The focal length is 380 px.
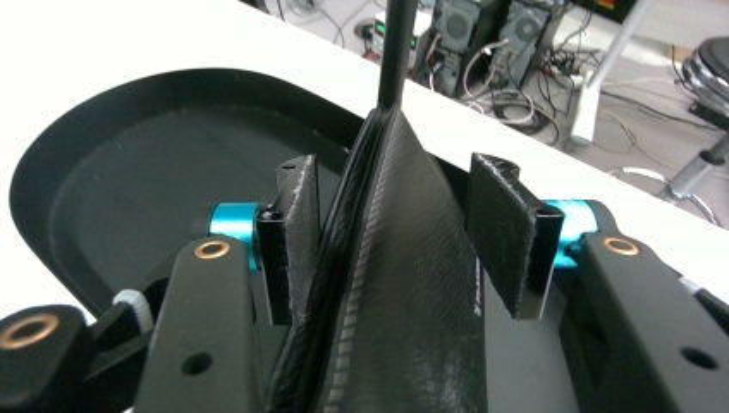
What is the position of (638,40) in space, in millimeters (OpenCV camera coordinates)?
(1364, -822, 1840)

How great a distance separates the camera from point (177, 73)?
0.23 meters

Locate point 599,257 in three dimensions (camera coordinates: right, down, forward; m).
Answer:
(0.045, 0.010, 0.070)

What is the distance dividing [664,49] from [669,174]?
92.1 cm

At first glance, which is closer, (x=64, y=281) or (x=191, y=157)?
(x=64, y=281)

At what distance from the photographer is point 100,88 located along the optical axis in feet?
0.86

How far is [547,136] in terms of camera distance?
1.37m

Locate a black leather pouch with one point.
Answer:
(391, 284)

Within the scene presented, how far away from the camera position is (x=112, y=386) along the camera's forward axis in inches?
2.40

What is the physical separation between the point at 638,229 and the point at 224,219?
0.810ft

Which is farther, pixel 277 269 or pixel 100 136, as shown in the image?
pixel 100 136

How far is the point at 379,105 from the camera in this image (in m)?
0.18

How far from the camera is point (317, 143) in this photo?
9.13 inches

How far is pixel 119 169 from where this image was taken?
210mm

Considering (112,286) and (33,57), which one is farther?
(33,57)

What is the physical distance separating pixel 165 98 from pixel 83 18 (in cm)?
18.6

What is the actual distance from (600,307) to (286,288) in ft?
0.20

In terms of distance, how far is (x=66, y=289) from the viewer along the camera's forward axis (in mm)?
160
